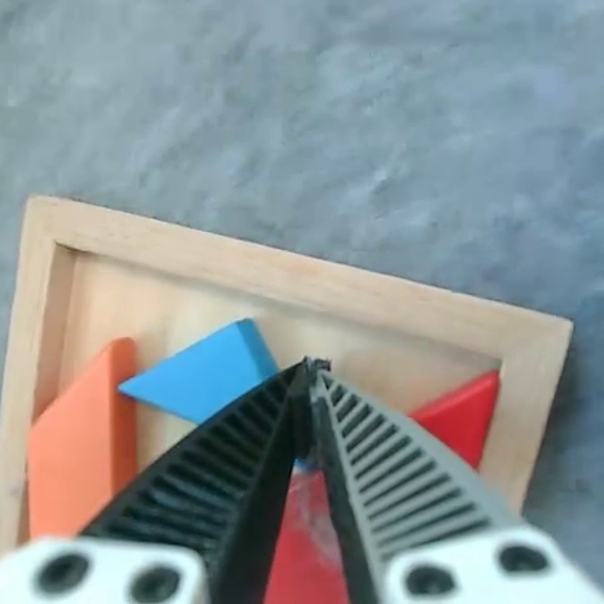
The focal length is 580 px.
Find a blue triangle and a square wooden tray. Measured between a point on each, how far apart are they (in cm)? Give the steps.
Blue triangle: at (204, 372), depth ≈ 14.7 cm
Square wooden tray: at (302, 274), depth ≈ 14.0 cm
Gap in the image plane ≈ 3.5 cm
Depth gap = 14.7 - 14.0 = 0.7 cm
Total distance = √(gap in the image plane² + depth gap²) = √(3.5² + 0.7²) = 3.6 cm
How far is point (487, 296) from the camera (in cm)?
13.2
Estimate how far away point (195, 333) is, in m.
0.158
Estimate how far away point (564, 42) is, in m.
0.123
